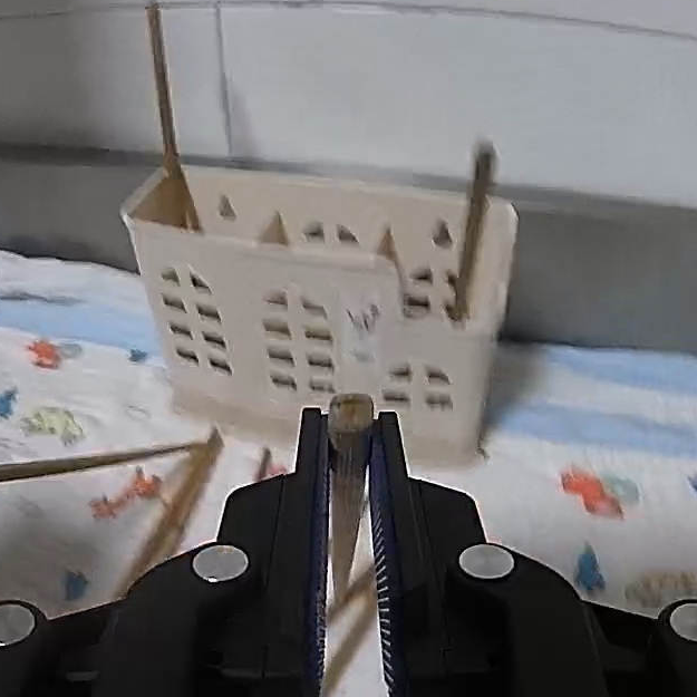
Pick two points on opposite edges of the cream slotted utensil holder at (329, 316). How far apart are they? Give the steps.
Actual size ≈ 18.5 cm
Edges: (148, 290), (497, 334)
Apparent size = sqrt((497 - 148)^2 + (334 - 290)^2) = 352 px
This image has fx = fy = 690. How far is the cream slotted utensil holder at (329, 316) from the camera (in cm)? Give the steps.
Distance = focal length * actual size / apparent size = 690 * 18.5 / 352 = 36.3 cm
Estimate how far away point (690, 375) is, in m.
0.421
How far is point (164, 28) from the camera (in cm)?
42.8
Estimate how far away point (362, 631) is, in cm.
29.2
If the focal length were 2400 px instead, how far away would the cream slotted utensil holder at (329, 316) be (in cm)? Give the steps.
Distance = focal length * actual size / apparent size = 2400 * 18.5 / 352 = 126.1 cm
